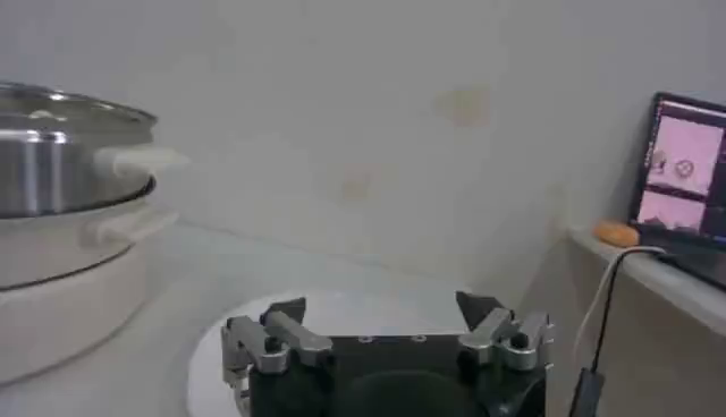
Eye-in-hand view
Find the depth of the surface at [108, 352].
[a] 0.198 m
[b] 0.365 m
b

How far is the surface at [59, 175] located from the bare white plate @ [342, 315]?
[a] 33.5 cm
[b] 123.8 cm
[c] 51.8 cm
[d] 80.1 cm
a

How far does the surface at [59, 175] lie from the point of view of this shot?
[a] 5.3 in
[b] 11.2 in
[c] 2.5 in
b

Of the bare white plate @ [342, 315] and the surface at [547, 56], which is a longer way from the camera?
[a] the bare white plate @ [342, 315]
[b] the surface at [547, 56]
b

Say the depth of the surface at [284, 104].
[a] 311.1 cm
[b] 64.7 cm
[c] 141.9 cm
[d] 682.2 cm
b

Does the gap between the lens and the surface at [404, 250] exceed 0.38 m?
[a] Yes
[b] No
a

